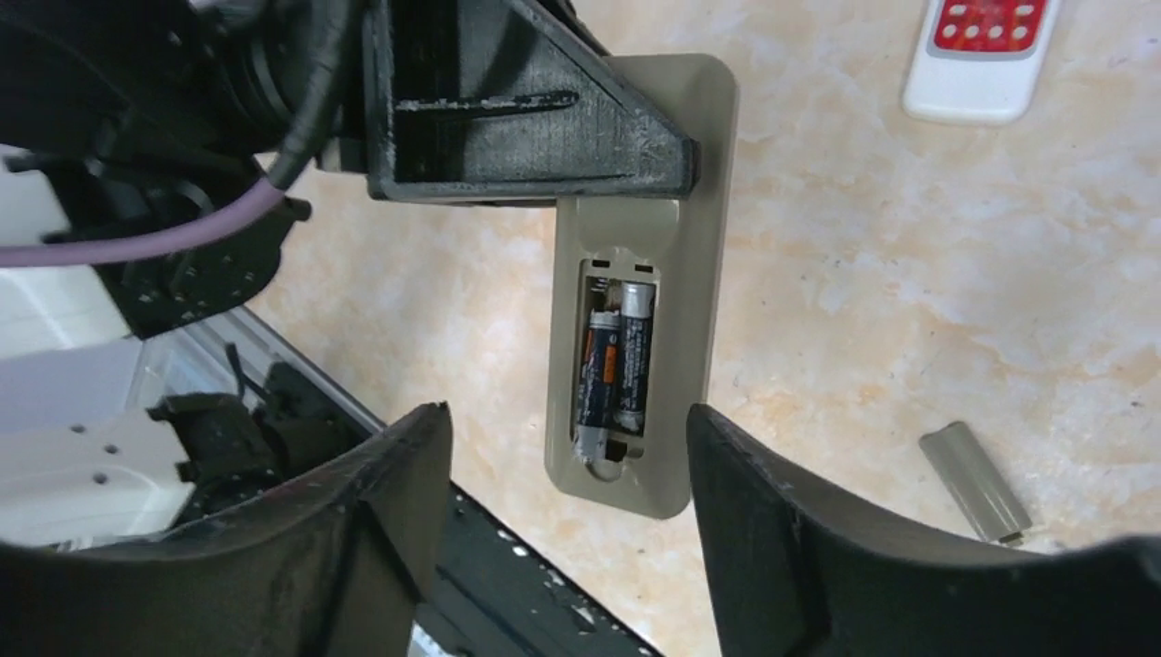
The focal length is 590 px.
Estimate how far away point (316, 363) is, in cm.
52.7
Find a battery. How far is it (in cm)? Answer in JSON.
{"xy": [634, 290], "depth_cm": 16.3}
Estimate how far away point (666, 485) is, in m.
0.172
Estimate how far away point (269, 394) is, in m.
0.537
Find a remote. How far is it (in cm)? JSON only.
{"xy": [980, 48], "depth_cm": 28.0}
